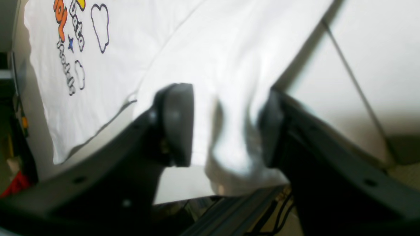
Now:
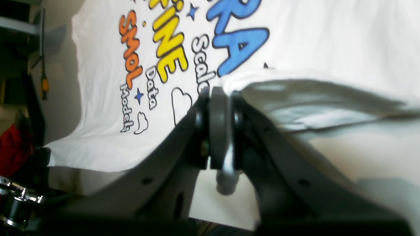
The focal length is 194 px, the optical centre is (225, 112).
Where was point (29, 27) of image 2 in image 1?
[5, 73]
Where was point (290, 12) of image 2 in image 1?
out of view
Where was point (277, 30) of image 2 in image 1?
out of view
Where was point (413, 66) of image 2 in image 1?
out of view
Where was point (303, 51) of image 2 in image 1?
out of view
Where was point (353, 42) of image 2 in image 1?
out of view
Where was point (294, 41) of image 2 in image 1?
out of view
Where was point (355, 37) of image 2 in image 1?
out of view
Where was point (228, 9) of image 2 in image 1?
out of view
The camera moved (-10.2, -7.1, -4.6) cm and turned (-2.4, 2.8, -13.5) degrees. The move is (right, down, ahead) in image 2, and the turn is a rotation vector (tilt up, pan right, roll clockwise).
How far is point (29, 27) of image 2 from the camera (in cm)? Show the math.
Match in image 1: (5, 73)
Lens distortion: too large to triangulate
Depth by eye ≈ 89.1 cm
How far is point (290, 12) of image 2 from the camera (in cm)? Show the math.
Match in image 1: out of view, so can't triangulate
Depth by eye ≈ 19.7 cm
